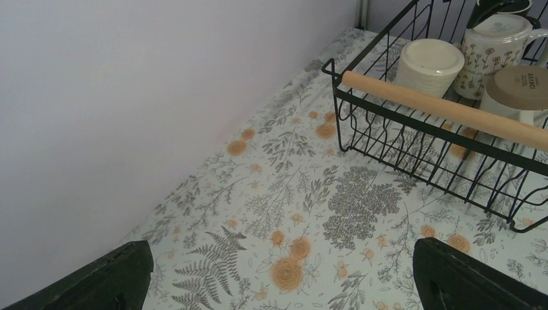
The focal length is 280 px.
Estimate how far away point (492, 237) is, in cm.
38.5
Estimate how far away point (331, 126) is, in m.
0.562
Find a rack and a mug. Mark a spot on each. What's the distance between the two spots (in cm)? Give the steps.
Rack: pixel (486, 169), depth ≈ 41.1 cm
Mug: pixel (495, 42), depth ≈ 44.2 cm
Gap across the image ≈ 20.5 cm
Depth gap = 44.2 - 41.1 = 3.1 cm
Straight-line distance = √(gap across the image² + depth gap²) = √(20.5² + 3.1²) = 20.7 cm
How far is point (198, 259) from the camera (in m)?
0.433
